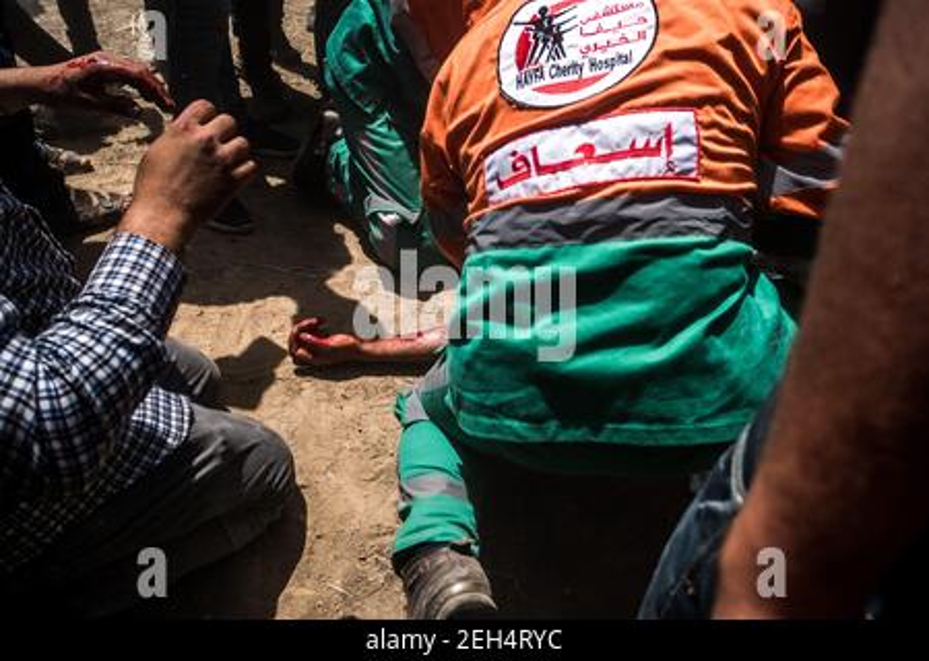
Q1. depth of the dark shoe at pixel (x=446, y=585)
Use meters. Tell me briefly.
A1. Estimated at 1.67 m.

